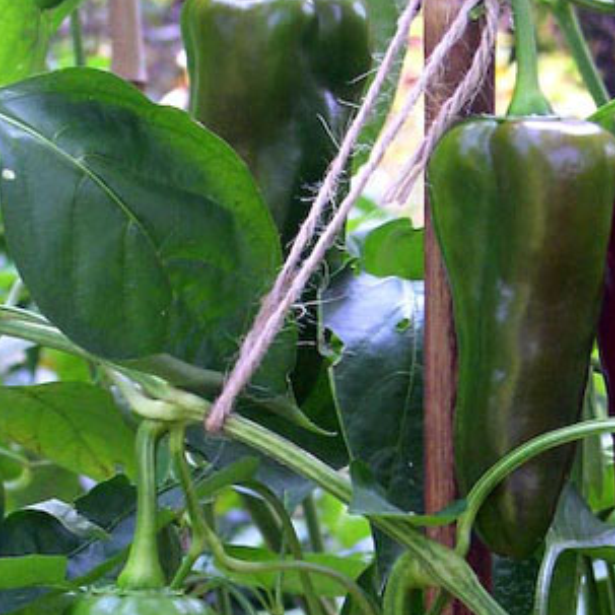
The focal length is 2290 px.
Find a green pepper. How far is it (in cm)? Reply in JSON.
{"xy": [522, 287], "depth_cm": 48.8}
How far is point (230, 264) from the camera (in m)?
0.51
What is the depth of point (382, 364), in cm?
52.5
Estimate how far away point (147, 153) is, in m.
0.50
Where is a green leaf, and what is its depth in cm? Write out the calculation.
Pixel: (380, 380)
Edge pixels: (364, 275), (396, 506)
Span in the image = √((396 - 364)² + (506 - 275)²) = 233 px
Actual span ≈ 5.4 cm
Depth = focal length · actual span / span in the image = 2290 · 5.4 / 233 = 53.1 cm
